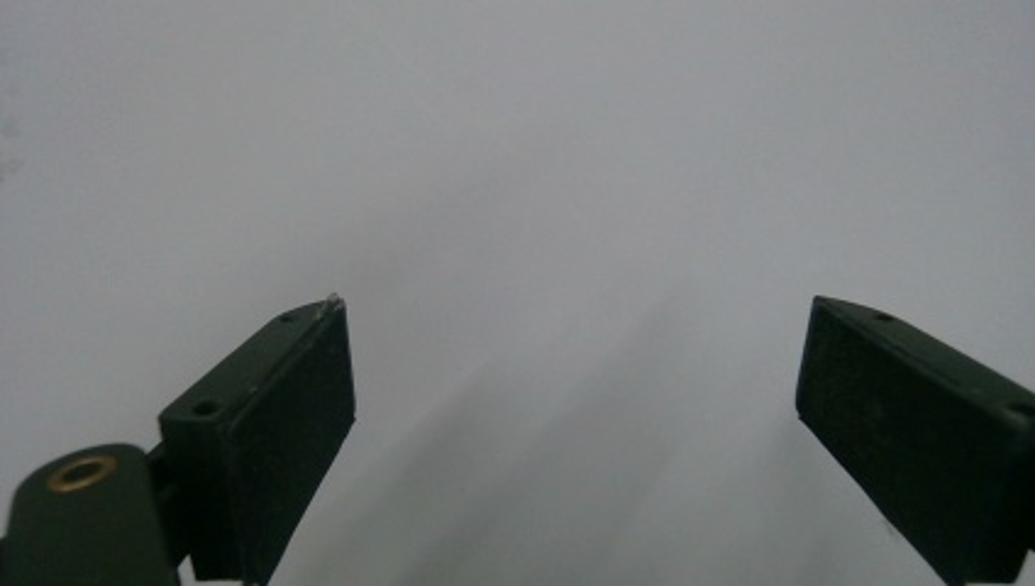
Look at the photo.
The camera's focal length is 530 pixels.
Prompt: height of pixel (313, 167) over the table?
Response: 0 mm

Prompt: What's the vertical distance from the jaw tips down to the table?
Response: 26 mm

